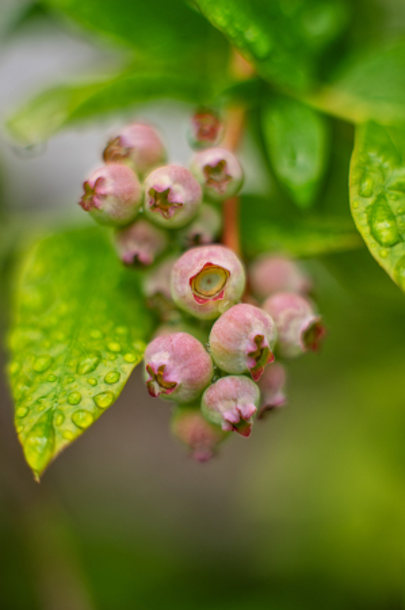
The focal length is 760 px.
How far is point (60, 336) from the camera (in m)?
0.117
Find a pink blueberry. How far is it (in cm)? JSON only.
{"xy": [243, 340], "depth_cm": 10.2}
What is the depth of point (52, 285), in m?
0.132
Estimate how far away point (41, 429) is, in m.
0.103
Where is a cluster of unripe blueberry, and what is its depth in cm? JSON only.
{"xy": [202, 285], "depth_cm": 10.9}
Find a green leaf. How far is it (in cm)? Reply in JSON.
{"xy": [71, 340], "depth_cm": 11.5}
